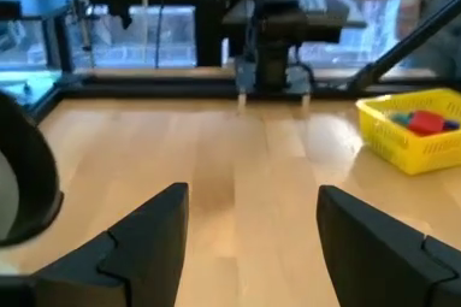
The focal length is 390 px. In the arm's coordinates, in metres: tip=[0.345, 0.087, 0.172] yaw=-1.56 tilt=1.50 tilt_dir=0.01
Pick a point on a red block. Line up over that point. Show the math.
Red block: at (426, 122)
Going straight down, the gripper lands: below the picture
Error right in the picture ≈ 0.246 m
Error up in the picture ≈ 0.345 m
Picture right, in the arm's axes = (cos(yaw), sin(yaw)) = (cos(-1.56), sin(-1.56)) = (0.011, -1.000)
Picture up, in the arm's axes = (-sin(yaw), cos(yaw)) = (1.000, 0.011)
Move = error right × picture right + error up × picture up = 0.246 × (0.011, -1.000) + 0.345 × (1.000, 0.011) = (0.348, -0.242) m
New position = tip + move = (0.345, 0.087) + (0.348, -0.242) = (0.693, -0.155) m
Length of the move = √(0.348² + (-0.242)²) = 0.424 m
Already lined up (within 0.02 m)? 0.424 ≥ 0.02, so no
